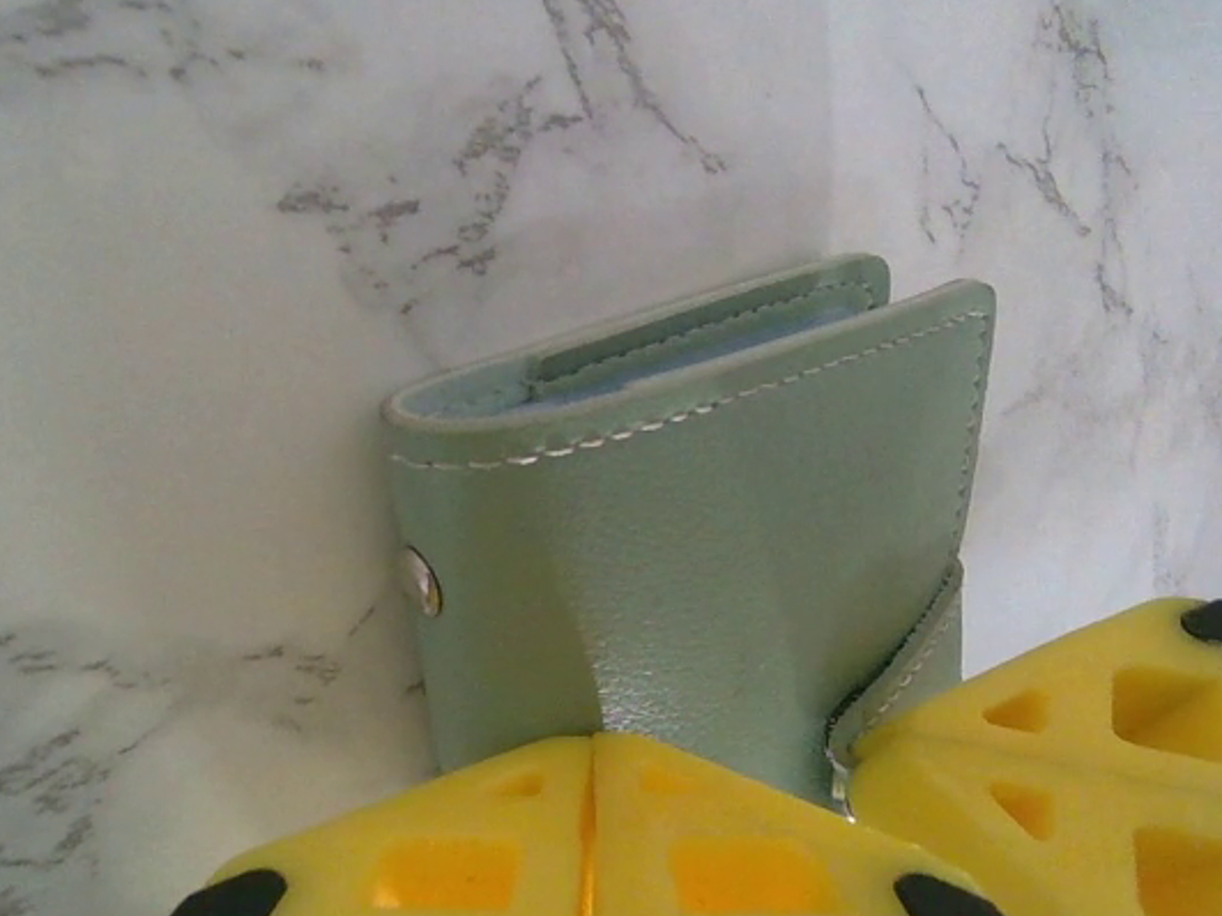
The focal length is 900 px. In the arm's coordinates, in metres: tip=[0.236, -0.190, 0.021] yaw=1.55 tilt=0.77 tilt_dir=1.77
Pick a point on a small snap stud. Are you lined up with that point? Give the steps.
Small snap stud: pixel (422, 578)
Where the gripper would land, going straight down: (511, 727)
Offset right in the picture ≈ -0.016 m
Offset up in the picture ≈ 0.027 m
Picture right, in the arm's axes = (cos(yaw), sin(yaw)) = (cos(1.55), sin(1.55)) = (0.021, 1.000)
Picture up, in the arm's axes = (-sin(yaw), cos(yaw)) = (-1.000, 0.021)
Move = offset right × picture right + offset up × picture up = -0.016 × (0.021, 1.000) + 0.027 × (-1.000, 0.021) = (-0.027, -0.015) m
New position = tip + move = (0.236, -0.190) + (-0.027, -0.015) = (0.209, -0.205) m
Length of the move = √((-0.027)² + (-0.015)²) = 0.031 m
Lined up (within 0.02 m)? 0.031 ≥ 0.02, so no
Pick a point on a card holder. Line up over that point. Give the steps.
Card holder: pixel (721, 528)
Where the gripper would land, going straight down: (511, 727)
Offset right in the picture ≈ 0.011 m
Offset up in the picture ≈ 0.027 m
Picture right, in the arm's axes = (cos(yaw), sin(yaw)) = (cos(1.55), sin(1.55)) = (0.021, 1.000)
Picture up, in the arm's axes = (-sin(yaw), cos(yaw)) = (-1.000, 0.021)
Move = offset right × picture right + offset up × picture up = 0.011 × (0.021, 1.000) + 0.027 × (-1.000, 0.021) = (-0.027, 0.012) m
New position = tip + move = (0.236, -0.190) + (-0.027, 0.012) = (0.209, -0.178) m
Length of the move = √((-0.027)² + 0.012²) = 0.030 m
Lined up before the move (within 0.02 m)? 0.030 ≥ 0.02, so no
